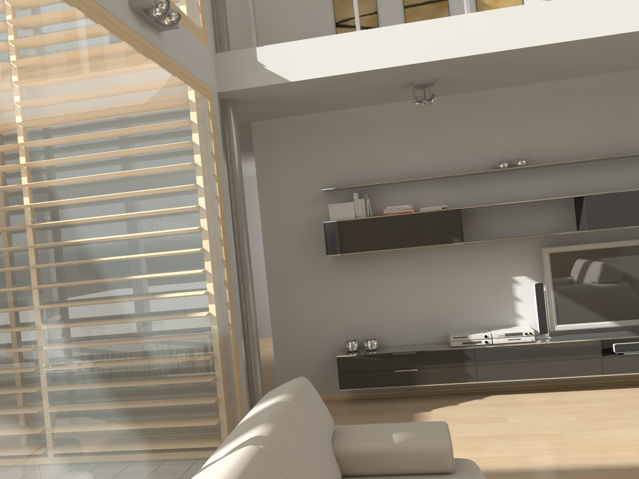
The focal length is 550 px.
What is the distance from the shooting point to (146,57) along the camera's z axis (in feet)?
10.1

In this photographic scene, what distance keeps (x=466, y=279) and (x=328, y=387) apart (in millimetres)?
1637

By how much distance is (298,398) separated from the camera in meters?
2.35

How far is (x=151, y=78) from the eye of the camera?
3113mm

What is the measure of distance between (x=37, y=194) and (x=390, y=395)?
12.7 feet

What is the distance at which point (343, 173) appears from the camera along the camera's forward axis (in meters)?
5.20

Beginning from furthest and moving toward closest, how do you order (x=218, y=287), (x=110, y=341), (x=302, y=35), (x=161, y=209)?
(x=302, y=35)
(x=218, y=287)
(x=161, y=209)
(x=110, y=341)

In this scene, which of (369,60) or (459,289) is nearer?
(369,60)

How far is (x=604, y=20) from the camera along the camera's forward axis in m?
3.80

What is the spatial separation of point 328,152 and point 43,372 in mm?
3651

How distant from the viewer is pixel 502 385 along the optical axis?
4.98 m

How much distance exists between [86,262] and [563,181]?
4103 millimetres

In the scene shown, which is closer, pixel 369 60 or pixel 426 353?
pixel 369 60

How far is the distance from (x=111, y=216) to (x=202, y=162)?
4.32 ft

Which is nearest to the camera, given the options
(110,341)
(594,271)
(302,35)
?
(110,341)

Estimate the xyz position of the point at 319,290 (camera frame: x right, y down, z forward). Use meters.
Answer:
(0.00, 0.48, 5.24)

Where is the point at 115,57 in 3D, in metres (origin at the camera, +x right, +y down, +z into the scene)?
(-1.00, -0.90, 2.73)

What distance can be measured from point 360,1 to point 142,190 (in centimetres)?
328

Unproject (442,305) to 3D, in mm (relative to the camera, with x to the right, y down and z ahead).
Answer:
(1129, 609, 5067)

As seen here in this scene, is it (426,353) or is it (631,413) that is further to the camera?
(426,353)

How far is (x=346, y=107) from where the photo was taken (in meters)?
5.12

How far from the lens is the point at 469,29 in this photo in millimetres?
3943

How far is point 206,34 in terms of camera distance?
162 inches
